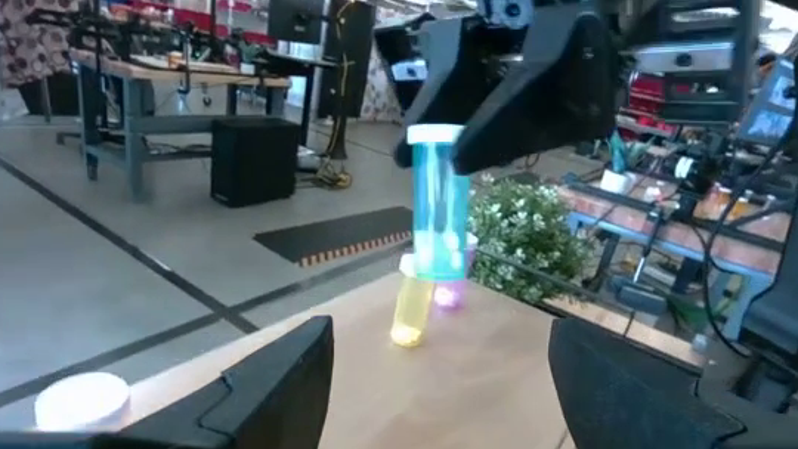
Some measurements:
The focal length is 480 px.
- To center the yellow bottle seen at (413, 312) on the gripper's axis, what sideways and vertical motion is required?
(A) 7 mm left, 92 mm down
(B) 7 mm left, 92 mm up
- A
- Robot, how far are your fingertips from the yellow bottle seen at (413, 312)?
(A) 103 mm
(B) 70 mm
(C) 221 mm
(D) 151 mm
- C
